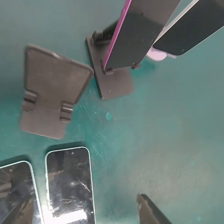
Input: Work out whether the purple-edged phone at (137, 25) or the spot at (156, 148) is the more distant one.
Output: The spot at (156, 148), by depth.
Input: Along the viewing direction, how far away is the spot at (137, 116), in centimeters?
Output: Looks like 31.8 cm.
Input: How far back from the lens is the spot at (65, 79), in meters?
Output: Its depth is about 0.161 m.
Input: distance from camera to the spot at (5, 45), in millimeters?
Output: 226 mm.
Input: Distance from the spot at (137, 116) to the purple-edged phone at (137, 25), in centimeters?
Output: Around 15.9 cm.
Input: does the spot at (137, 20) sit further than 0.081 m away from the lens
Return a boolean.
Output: True
